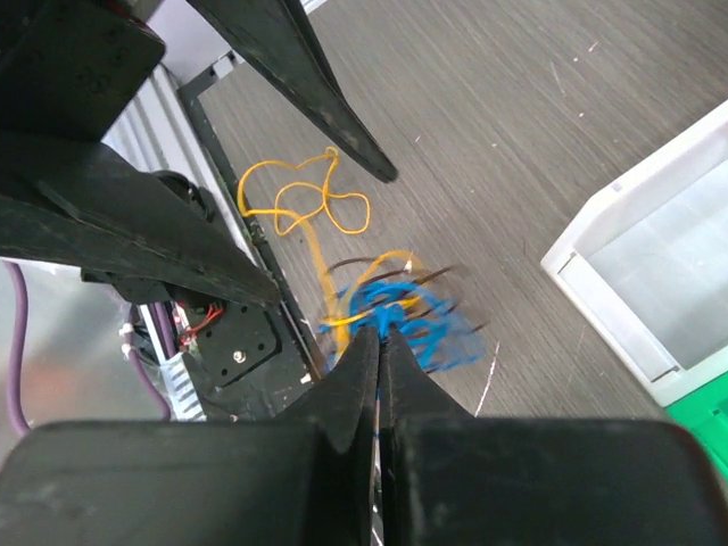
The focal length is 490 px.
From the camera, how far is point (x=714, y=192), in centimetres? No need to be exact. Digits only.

34

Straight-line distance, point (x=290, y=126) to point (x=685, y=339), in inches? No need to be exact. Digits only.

15

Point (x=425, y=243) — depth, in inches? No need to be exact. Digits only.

16

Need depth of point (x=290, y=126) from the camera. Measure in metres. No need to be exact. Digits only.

0.50

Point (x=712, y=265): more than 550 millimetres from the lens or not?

No.

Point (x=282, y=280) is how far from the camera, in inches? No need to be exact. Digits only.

18

